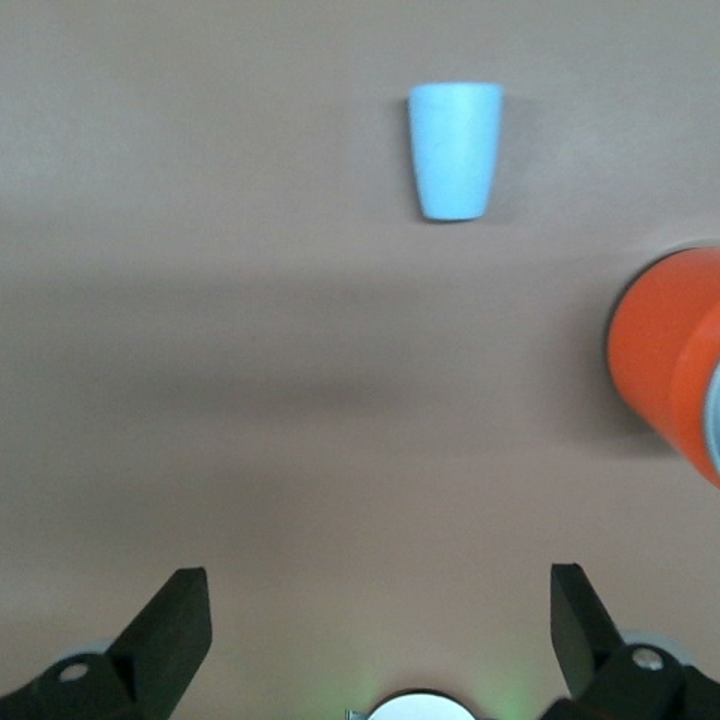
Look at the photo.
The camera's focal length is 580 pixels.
(1) Can u tell how long the light blue cup is
Solution: around 10.6 cm
(2) Can I get the width of the light blue cup?
Solution: around 7.0 cm
(3) Please tell me the depth of the light blue cup as seen from the camera.
Solution: around 45.5 cm
